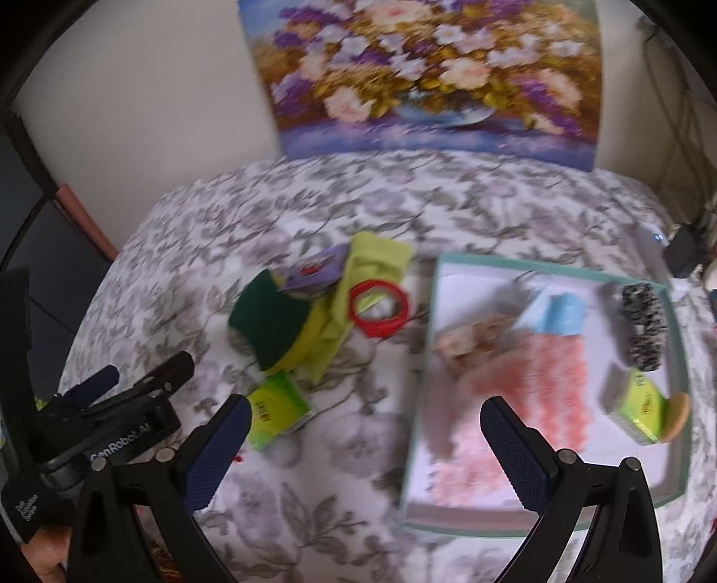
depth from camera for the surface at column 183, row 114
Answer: 437 mm.
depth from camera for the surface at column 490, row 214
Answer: 304 mm.
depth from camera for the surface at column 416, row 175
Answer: 372 mm.
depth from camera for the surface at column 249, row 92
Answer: 399 mm.
